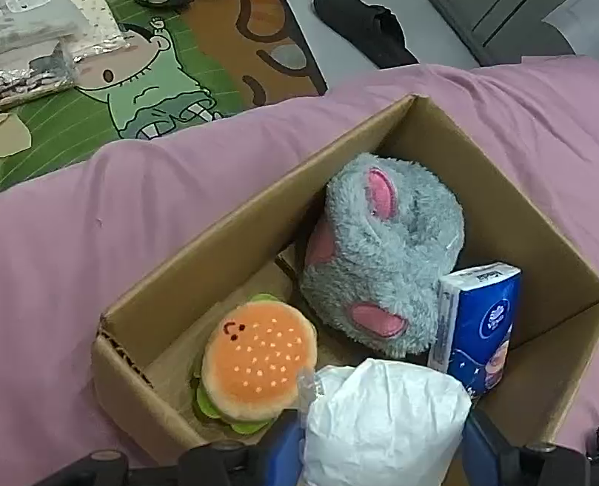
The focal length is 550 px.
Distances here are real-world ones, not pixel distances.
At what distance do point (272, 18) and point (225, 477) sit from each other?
3.610ft

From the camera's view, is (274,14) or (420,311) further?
(274,14)

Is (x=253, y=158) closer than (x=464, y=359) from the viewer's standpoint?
No

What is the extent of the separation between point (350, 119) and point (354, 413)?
0.256 metres

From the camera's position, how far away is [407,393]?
13.1cm

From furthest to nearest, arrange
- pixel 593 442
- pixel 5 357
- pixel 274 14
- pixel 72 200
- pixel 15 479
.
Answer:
1. pixel 274 14
2. pixel 593 442
3. pixel 72 200
4. pixel 5 357
5. pixel 15 479

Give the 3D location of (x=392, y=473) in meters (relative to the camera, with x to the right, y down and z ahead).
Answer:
(0.021, 0.056, 0.124)

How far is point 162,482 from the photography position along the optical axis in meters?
0.092

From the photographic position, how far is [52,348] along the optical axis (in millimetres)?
227

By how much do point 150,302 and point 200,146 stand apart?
143mm

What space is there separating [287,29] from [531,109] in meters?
0.730

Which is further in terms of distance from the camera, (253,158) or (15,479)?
(253,158)

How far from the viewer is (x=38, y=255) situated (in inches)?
9.62

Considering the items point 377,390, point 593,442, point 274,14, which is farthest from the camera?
point 274,14

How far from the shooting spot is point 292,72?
100.4cm

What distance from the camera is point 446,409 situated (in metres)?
0.128

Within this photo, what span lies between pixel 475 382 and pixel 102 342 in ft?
0.592

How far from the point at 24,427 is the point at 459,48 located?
1316 millimetres

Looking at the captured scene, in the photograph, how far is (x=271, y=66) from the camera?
0.993m

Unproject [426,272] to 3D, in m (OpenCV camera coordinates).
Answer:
(0.056, 0.013, 0.240)

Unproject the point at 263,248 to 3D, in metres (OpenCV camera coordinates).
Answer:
(-0.017, 0.003, 0.259)

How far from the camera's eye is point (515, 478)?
9.3 cm

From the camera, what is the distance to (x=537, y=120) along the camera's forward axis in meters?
0.444
